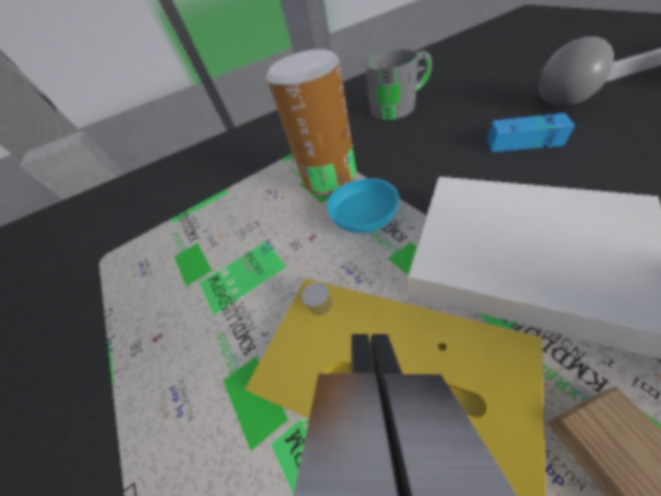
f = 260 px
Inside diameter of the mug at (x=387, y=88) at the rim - 69mm
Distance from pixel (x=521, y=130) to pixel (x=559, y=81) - 89mm
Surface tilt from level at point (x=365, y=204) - 0 deg
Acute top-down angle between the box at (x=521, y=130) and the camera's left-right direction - 9 deg
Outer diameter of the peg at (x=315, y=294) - 20mm
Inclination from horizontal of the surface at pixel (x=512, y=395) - 0 deg
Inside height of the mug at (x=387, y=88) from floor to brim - 57mm
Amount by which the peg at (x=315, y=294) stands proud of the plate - 16mm
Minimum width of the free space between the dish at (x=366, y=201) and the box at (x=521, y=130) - 136mm
